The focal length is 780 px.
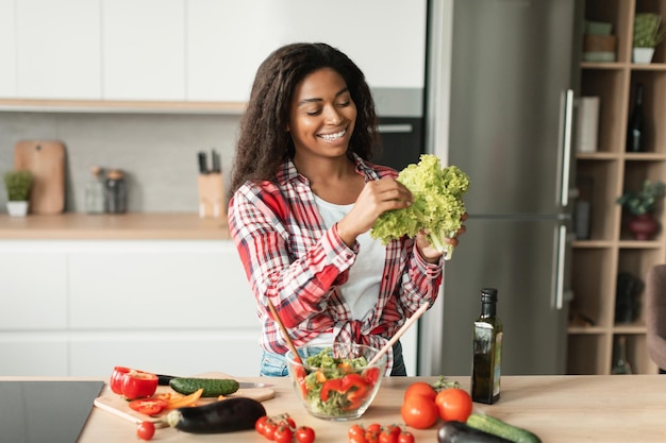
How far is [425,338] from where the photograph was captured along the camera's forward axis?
3299mm

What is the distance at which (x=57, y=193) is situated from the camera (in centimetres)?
370

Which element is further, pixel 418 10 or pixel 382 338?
pixel 418 10

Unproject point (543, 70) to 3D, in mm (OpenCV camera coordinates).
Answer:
(848, -610, 3150)

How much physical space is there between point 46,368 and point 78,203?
0.93 m

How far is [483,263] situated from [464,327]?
0.27 metres

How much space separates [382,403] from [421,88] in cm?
203

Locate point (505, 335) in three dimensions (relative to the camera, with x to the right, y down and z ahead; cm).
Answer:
(72, 48, 326)

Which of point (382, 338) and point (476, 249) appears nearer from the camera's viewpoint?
point (382, 338)

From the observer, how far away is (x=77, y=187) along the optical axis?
3.77 metres

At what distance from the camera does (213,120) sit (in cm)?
379

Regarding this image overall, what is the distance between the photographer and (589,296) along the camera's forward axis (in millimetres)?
3668

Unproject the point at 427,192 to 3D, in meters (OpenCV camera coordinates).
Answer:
(0.18, -0.06, 1.51)

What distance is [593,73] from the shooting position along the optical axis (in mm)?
3623

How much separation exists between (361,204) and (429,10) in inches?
80.6

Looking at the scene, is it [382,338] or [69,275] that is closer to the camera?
[382,338]

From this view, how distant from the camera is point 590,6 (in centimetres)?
362

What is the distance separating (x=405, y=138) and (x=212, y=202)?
988 millimetres

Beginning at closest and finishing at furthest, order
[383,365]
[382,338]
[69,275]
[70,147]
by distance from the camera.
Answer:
[383,365], [382,338], [69,275], [70,147]

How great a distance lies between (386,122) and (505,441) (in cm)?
219

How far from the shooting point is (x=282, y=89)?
176cm

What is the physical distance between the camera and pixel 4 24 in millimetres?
3264

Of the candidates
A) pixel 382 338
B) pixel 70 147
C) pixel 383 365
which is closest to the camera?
pixel 383 365
